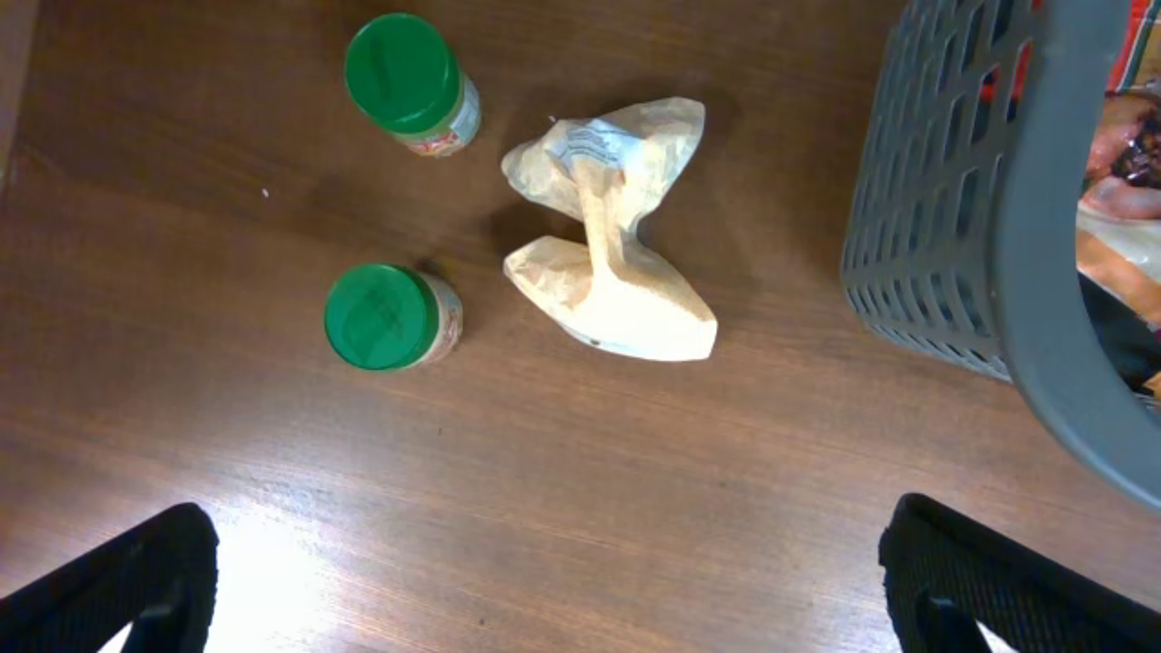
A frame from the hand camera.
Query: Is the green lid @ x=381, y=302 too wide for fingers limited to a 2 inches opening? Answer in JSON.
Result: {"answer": true}
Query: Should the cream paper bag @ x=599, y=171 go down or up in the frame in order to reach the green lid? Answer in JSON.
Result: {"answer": "down"}
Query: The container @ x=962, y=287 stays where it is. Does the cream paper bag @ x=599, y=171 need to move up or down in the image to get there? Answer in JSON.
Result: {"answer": "down"}
